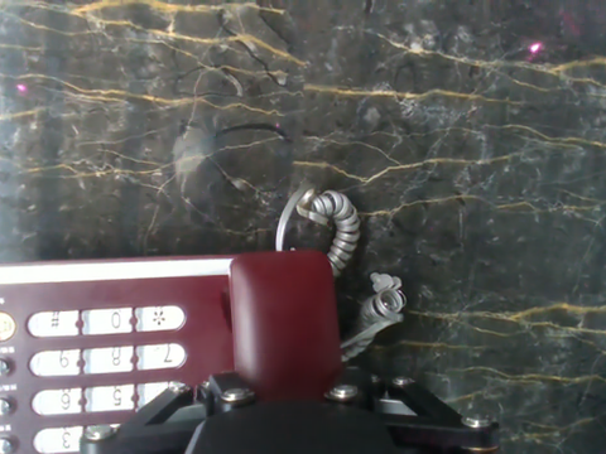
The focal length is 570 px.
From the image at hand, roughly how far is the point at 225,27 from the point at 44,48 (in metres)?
0.088

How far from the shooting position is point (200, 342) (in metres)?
0.268

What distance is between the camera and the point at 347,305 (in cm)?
32.4

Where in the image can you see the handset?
(284,320)

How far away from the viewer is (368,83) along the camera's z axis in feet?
0.995

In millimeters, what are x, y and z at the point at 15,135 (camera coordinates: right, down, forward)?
(-141, -45, 281)

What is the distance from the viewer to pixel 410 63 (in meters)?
0.305

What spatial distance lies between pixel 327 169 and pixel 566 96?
142mm

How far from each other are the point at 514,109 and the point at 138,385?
0.244 metres

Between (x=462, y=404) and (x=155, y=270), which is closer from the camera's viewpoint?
(x=155, y=270)

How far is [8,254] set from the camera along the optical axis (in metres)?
0.290

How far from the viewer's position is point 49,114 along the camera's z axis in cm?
28.1

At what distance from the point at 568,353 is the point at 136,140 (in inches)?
11.12

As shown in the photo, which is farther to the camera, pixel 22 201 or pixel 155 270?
pixel 22 201

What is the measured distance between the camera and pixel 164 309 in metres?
0.265

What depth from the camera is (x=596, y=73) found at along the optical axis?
322 mm

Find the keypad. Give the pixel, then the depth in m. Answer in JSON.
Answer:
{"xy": [95, 360], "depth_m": 0.261}

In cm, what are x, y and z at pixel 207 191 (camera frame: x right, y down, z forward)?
(-5.0, -1.9, 30.0)

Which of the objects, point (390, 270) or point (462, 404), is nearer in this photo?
point (390, 270)

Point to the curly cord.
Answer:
[345,235]
